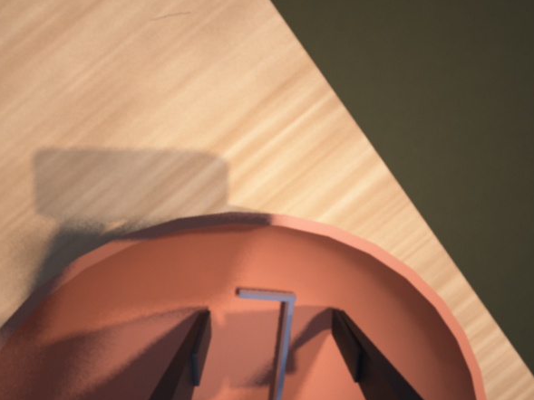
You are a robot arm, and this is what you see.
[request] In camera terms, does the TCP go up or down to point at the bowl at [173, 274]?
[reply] Up.
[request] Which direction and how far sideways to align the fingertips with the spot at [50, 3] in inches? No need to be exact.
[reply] Left 3 inches.
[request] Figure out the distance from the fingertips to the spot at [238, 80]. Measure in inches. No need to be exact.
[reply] 4 inches.
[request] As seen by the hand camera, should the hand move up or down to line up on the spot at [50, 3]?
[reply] Up.
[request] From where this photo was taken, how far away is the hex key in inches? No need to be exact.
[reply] 4 inches.
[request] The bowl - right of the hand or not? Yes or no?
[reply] No.
